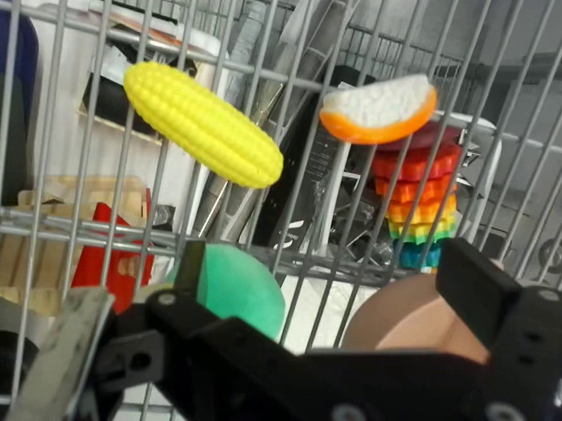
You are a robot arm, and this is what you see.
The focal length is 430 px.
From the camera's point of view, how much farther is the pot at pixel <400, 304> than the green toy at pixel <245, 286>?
About 0.033 metres further away.
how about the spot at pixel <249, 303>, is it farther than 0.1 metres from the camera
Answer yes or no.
Yes.
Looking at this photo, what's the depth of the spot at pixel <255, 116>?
About 0.790 metres.
